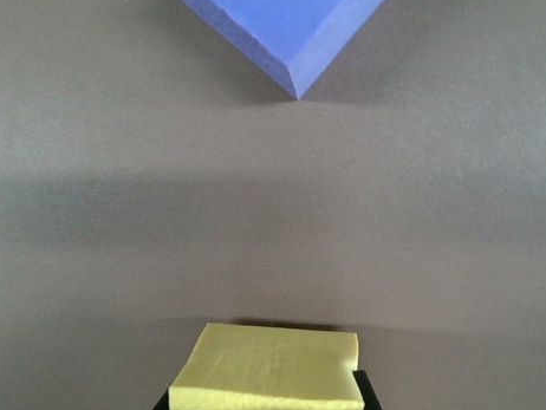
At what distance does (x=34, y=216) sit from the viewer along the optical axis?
0.204 metres

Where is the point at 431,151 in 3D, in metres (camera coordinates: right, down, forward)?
(0.065, -0.022, 0.185)

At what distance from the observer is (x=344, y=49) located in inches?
7.29

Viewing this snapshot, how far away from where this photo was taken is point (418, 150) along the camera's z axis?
18.5 cm

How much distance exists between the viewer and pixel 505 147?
0.181 metres

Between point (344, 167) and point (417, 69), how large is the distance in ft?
0.161

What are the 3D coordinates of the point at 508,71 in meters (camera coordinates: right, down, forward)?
(0.095, -0.054, 0.179)

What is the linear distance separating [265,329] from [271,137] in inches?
3.04

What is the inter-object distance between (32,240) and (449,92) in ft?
0.616

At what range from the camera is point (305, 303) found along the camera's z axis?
0.637 ft

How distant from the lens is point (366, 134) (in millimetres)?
187

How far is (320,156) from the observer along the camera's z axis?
0.621ft

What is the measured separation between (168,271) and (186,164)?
4.6 centimetres

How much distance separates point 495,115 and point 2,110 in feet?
0.675

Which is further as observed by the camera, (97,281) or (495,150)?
(97,281)

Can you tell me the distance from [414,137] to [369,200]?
0.031 m

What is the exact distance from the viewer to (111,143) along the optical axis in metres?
0.198

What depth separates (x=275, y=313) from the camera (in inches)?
7.71

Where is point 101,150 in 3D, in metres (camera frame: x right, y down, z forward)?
(-0.072, -0.023, 0.198)
